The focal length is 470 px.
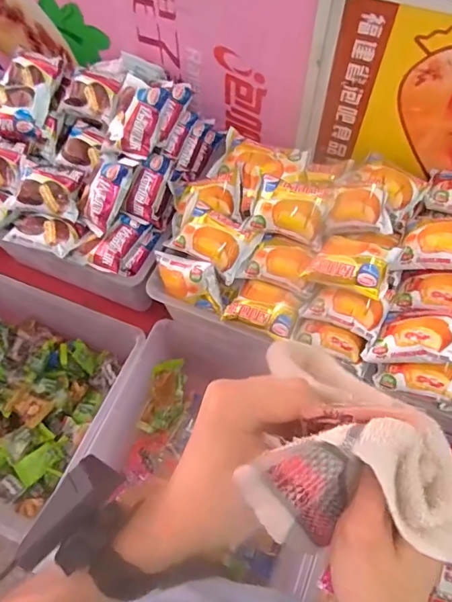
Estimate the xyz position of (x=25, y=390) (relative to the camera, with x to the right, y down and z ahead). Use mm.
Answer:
(-300, 133, 701)

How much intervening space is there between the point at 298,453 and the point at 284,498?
0.03 metres

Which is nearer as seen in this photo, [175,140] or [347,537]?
[347,537]

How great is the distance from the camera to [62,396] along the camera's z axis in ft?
2.34

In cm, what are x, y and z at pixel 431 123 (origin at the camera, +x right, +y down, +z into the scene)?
(25.2, -21.8, 57.7)

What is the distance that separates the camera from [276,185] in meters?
0.54

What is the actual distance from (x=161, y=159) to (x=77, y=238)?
14.7cm

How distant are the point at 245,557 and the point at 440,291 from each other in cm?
41.1

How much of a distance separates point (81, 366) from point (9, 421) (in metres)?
0.13

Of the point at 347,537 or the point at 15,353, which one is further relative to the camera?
the point at 15,353

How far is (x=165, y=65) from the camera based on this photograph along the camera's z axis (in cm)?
63.6

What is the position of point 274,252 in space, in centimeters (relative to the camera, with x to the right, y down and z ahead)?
(5.6, -5.7, 55.0)

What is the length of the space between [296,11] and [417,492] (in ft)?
1.65

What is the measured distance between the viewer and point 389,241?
0.55 metres

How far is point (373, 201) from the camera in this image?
541 millimetres

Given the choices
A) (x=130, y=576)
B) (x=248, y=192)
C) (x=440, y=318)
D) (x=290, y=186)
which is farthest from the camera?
(x=248, y=192)

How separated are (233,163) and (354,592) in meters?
0.50

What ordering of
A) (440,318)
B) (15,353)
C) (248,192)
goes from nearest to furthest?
(440,318)
(248,192)
(15,353)

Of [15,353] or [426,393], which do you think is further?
[15,353]

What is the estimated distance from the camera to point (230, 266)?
0.56 metres

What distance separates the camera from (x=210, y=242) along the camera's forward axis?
557 mm

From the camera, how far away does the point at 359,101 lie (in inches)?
22.84

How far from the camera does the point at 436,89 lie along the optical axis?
53.1 cm
